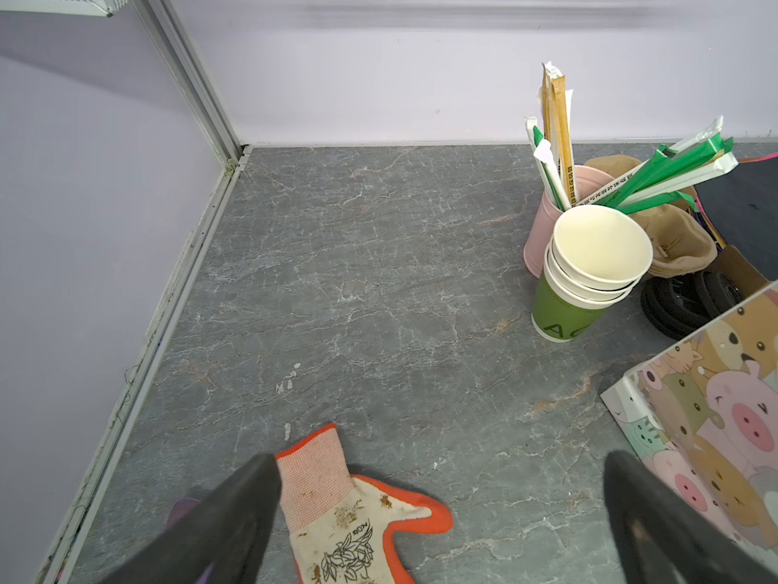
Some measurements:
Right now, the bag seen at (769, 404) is 217 millimetres from the gripper tips.
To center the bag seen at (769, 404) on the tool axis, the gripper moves 195 millimetres to the right and 54 millimetres down.
